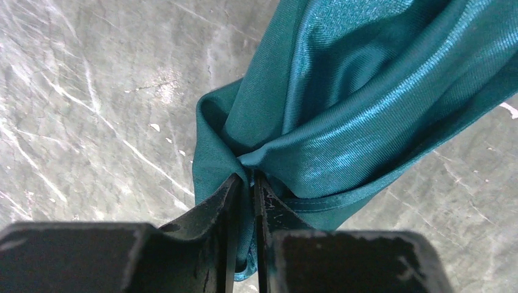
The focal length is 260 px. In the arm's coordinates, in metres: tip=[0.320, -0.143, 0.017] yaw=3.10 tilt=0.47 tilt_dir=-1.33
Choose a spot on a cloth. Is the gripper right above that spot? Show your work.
Cloth: pixel (366, 116)
Going straight down, the gripper lands at: (249, 171)
Error right in the image ≈ 0.050 m
Error up in the image ≈ 0.049 m
Image right, in the arm's axes = (cos(yaw), sin(yaw)) = (cos(3.10), sin(3.10)) = (-0.999, 0.042)
Image up, in the arm's axes = (-sin(yaw), cos(yaw)) = (-0.042, -0.999)
Move = error right × image right + error up × image up = 0.050 × (-0.999, 0.042) + 0.049 × (-0.042, -0.999) = (-0.052, -0.047) m
Target = tip + move = (0.320, -0.143) + (-0.052, -0.047) = (0.268, -0.190) m
Length of the move = √((-0.052)² + (-0.047)²) = 0.070 m
Lined up (within 0.02 m)? 0.070 ≥ 0.02, so no
